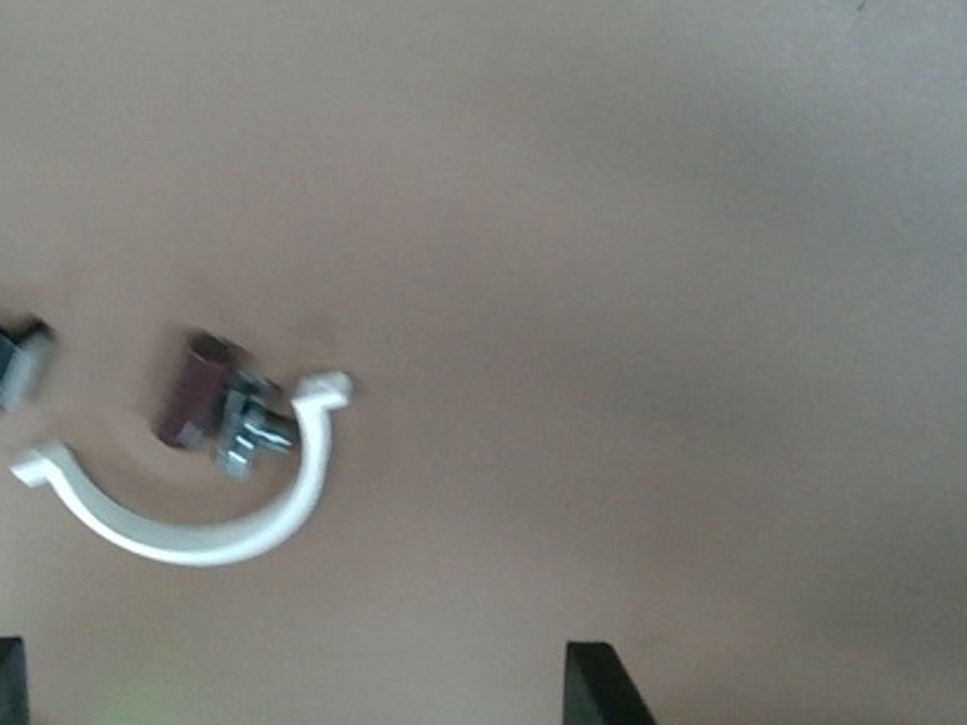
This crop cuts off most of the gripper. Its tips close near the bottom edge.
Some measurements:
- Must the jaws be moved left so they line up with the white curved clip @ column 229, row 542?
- yes
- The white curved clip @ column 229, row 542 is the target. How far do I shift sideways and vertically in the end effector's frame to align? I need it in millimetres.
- left by 64 millimetres, down by 87 millimetres
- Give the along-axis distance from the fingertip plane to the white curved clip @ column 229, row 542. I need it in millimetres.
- about 373 millimetres
